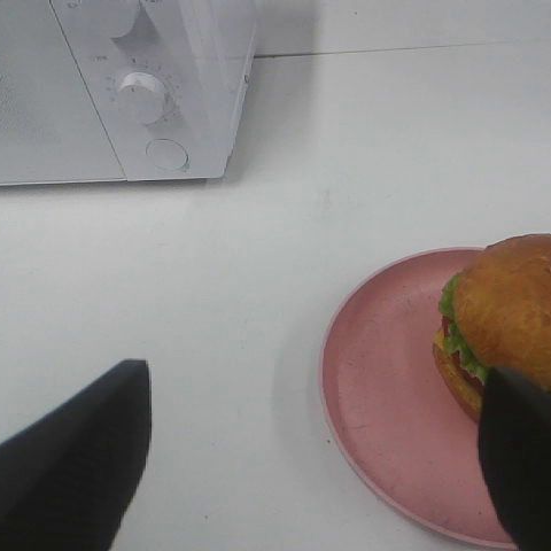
Q: Gripper's leading side when heading for the burger seen at (543, 321), camera view: left or right?
A) right
B) left
A: A) right
Q: Would turning the camera to the left make the plate seen at (383, 392) drift toward the edge of the frame?
A) yes
B) no
A: A) yes
Q: If I nudge the burger seen at (543, 321) horizontally to increase its separation from the gripper, does it move left or right?
A) left
B) right
A: B) right
